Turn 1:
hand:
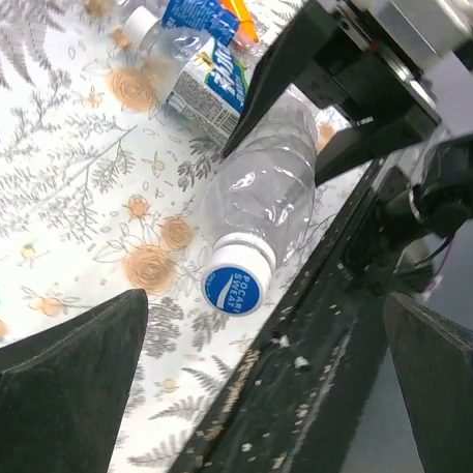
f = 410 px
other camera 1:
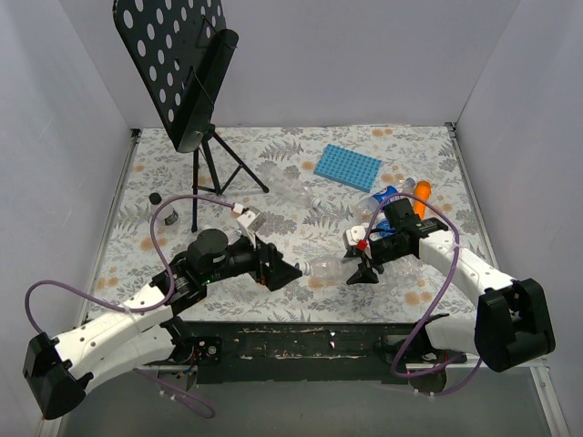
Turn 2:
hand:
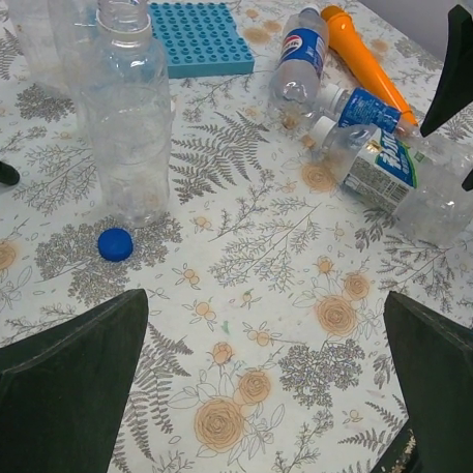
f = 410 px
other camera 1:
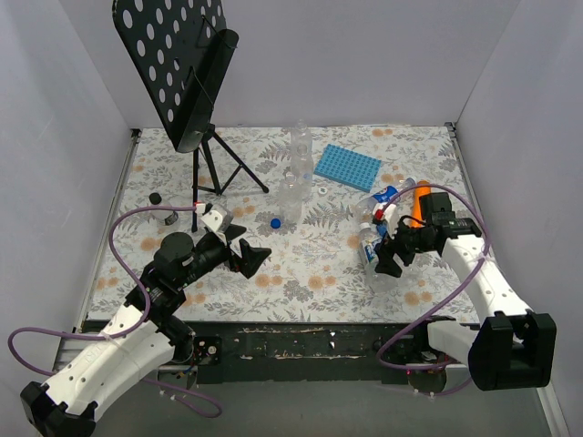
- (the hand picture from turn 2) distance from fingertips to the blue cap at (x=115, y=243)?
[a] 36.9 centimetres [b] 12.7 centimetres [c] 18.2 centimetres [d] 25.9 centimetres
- [d] 25.9 centimetres
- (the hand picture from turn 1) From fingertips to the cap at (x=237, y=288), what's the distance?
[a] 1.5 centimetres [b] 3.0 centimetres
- [b] 3.0 centimetres
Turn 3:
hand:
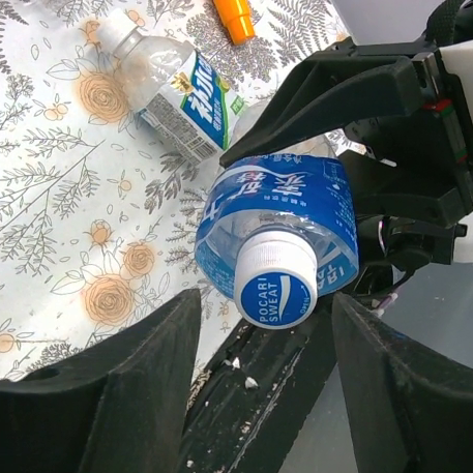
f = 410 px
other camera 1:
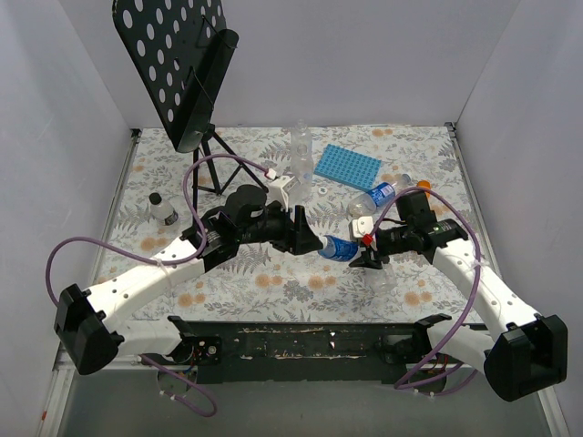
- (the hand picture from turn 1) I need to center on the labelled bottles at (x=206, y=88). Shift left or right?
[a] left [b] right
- [a] left
